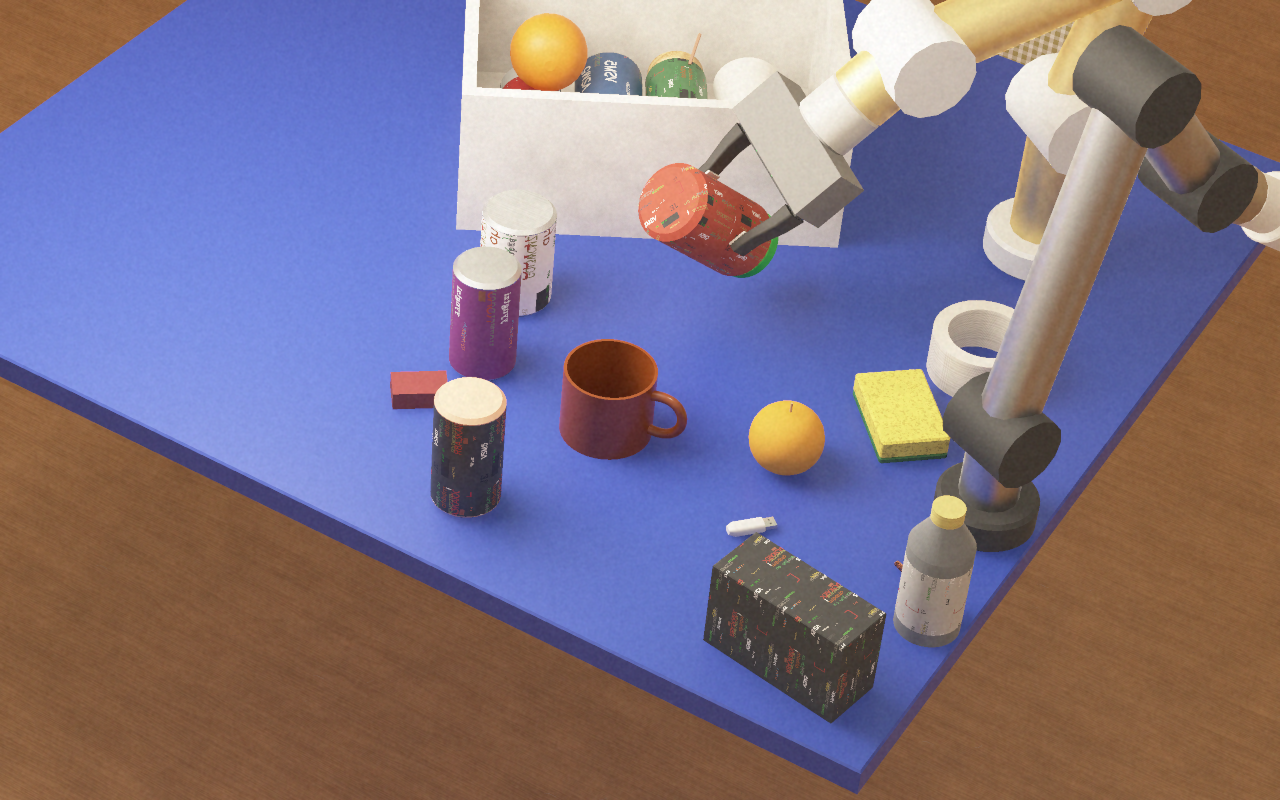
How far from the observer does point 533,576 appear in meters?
2.696

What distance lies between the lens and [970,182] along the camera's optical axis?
10.538 feet

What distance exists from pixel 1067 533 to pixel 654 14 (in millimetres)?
1053

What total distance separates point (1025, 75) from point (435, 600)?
44.73 inches

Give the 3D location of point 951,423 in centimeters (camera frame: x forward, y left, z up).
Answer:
(272.6, -28.7, -2.2)

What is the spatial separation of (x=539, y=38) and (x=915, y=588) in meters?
0.808

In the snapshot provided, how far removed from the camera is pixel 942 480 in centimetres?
278.6

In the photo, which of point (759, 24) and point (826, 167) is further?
point (759, 24)

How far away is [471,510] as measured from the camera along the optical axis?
273.8 cm

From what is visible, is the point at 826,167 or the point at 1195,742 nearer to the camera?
the point at 826,167

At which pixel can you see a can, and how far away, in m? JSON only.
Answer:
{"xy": [524, 239], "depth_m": 2.909}

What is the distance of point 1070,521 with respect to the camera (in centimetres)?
393.8

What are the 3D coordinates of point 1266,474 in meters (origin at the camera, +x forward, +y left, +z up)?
(4.041, -0.855, -0.102)

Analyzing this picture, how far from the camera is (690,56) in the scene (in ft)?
10.572

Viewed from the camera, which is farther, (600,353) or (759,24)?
(759,24)

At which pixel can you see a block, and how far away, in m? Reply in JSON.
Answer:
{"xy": [415, 388], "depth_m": 2.853}

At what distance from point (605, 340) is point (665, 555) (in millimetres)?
236

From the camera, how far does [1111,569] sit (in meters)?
3.873

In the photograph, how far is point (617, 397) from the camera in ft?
9.469
